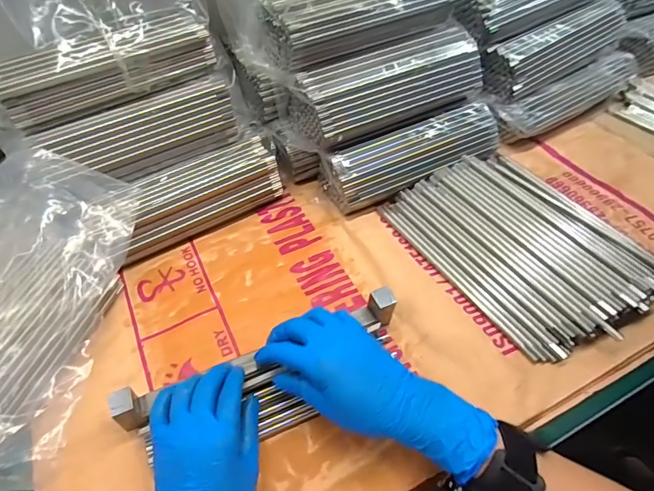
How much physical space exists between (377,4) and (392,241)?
27.7 cm

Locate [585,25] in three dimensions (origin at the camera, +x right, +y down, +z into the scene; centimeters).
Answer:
(36.0, -31.4, 62.5)

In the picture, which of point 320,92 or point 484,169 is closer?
point 320,92

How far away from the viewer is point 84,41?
38.7cm

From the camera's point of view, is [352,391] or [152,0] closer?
[352,391]

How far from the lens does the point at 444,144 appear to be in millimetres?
561

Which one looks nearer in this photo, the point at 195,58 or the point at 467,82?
the point at 195,58

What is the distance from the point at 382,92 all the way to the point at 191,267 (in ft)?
1.013

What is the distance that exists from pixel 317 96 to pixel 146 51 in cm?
19.5

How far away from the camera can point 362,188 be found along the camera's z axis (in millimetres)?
517

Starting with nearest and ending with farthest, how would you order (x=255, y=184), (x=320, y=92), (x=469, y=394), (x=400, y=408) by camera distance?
(x=400, y=408) < (x=469, y=394) < (x=320, y=92) < (x=255, y=184)

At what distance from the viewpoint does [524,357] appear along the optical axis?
0.444 metres

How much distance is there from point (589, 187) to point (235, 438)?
536 millimetres

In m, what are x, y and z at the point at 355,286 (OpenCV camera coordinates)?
(0.029, 0.044, 0.485)

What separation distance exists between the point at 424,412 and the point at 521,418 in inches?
4.77

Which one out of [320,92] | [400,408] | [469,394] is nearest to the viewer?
[400,408]

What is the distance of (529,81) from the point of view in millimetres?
591

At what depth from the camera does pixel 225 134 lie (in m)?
0.500

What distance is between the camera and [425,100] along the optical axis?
0.539m

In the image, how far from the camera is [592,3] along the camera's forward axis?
0.657 m

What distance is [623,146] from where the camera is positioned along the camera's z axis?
0.644 meters

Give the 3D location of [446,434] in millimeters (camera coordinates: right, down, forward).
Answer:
(82, 133, 324)

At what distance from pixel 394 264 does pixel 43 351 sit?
1.226ft
